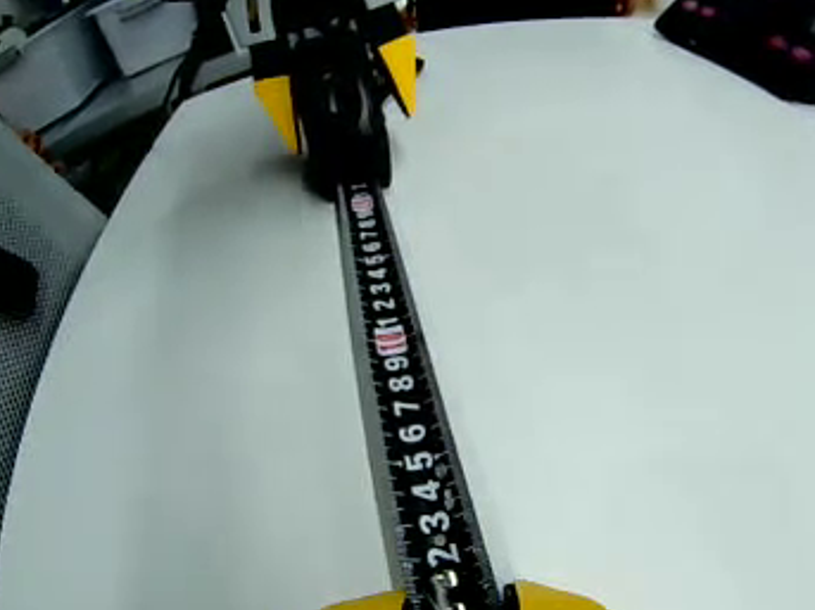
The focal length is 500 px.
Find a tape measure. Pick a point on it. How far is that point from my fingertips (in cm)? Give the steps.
Where the fingertips would meet: at (475, 569), depth: about 12.5 cm
Tape measure: at (431, 520), depth: about 13.4 cm
Ahead = object depth - fingertip depth = 13.4 - 12.5 = 0.9 cm
Right of the fingertips: about -1.2 cm
Down from the fingertips: about -1.1 cm
Total distance = sqrt(ahead^2 + right^2 + down^2) = sqrt(0.9^2 + (-1.2)^2 + (-1.1)^2) = 1.9 cm
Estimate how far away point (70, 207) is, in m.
0.289
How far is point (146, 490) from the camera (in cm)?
16.1
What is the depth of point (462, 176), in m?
0.280
